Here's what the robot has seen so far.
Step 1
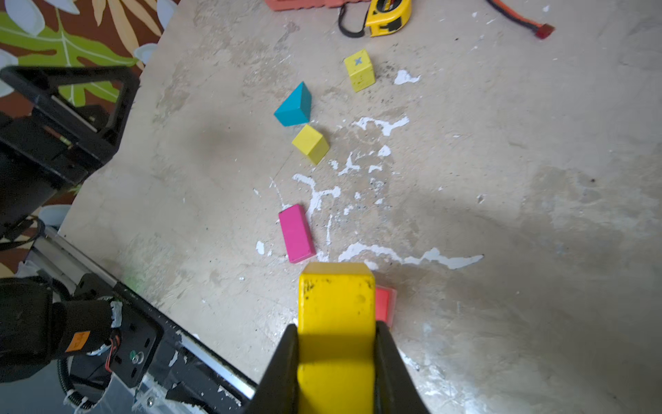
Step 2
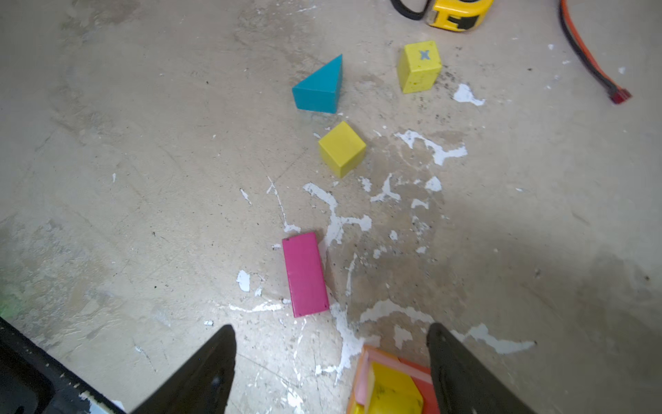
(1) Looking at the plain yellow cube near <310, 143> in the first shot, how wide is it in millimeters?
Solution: 41 mm wide.
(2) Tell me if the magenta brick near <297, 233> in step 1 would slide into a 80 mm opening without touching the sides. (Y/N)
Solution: Y
